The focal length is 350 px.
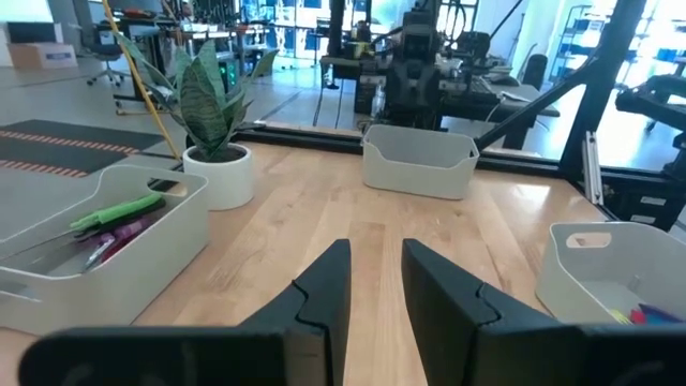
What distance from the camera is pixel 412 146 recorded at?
0.680 meters

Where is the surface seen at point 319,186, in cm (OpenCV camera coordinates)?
(-4.5, -1.8, 60.4)

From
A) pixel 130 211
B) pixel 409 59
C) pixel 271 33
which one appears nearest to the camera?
pixel 130 211

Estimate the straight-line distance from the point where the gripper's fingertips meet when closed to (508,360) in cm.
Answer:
6.2

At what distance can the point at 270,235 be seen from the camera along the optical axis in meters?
0.455

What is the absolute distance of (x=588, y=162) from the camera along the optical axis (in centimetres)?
65.7

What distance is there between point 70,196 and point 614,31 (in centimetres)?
272.3

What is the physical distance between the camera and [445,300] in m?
0.071

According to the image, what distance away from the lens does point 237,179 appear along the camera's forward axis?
1.616 ft

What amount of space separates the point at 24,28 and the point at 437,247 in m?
6.213

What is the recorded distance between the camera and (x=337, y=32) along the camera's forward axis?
3.891 ft

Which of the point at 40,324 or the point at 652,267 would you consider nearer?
the point at 40,324

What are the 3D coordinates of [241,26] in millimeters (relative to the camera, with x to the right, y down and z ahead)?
(-1197, -1955, 3968)

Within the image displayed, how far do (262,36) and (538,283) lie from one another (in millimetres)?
4359

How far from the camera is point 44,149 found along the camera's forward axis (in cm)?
278.5

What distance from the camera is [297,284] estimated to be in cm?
7.4

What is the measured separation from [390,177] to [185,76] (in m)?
0.342

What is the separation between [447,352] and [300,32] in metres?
4.469

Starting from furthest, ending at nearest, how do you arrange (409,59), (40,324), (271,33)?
(271,33) → (409,59) → (40,324)

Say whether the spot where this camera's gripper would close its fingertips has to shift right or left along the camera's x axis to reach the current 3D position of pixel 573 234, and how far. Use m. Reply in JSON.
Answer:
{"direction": "right", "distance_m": 0.242}

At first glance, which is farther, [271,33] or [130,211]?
[271,33]

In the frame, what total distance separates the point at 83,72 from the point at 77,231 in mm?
6073

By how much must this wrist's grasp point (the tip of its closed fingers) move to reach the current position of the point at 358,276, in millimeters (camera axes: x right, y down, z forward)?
(4, 71, 284)

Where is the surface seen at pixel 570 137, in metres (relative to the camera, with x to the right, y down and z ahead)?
(0.454, -0.118, 0.694)

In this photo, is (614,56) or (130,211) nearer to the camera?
(130,211)

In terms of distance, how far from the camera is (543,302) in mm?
371

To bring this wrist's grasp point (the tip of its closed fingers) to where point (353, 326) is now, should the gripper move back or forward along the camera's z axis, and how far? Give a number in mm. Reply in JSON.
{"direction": "forward", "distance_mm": 218}
